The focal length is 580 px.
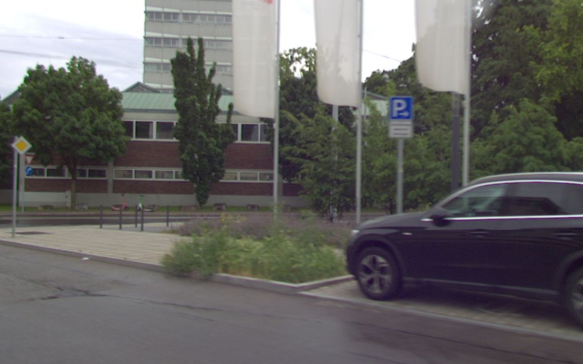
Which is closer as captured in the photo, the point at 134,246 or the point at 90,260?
the point at 90,260

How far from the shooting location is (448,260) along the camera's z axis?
6.86 m

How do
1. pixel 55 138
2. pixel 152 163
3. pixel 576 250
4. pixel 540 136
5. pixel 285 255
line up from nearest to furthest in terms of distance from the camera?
pixel 576 250 → pixel 285 255 → pixel 540 136 → pixel 55 138 → pixel 152 163

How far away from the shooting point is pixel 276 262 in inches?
380

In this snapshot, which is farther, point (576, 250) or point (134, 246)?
point (134, 246)

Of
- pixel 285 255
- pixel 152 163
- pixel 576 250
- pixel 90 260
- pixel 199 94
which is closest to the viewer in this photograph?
pixel 576 250

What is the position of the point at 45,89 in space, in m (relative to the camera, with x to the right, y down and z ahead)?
(-17.20, -6.37, 42.19)

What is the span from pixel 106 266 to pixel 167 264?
5.22ft

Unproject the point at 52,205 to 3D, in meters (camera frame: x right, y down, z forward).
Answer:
(-19.75, 1.92, 49.89)

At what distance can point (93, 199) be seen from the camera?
49932 millimetres

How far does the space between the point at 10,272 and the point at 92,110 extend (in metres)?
34.3

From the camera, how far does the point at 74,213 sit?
138ft

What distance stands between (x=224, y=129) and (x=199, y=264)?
118ft

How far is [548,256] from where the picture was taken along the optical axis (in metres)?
5.99

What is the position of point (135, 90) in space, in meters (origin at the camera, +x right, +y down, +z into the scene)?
(-15.26, -8.76, 58.42)

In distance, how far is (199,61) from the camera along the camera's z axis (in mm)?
44956

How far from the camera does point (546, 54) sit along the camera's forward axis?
157 feet

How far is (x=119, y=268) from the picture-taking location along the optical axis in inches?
439

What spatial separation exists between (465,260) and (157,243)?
1011cm

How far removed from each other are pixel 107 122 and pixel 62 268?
109ft

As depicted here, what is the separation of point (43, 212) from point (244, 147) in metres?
16.1

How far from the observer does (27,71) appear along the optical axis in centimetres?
4504

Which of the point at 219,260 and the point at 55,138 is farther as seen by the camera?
the point at 55,138
